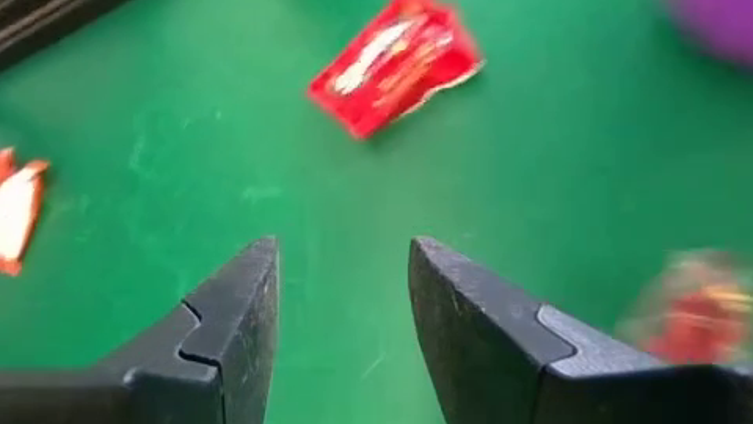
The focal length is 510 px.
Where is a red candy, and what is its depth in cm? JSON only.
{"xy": [397, 57], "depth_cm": 25.7}
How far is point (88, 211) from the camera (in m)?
0.34
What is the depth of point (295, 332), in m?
0.24
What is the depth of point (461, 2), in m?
0.27
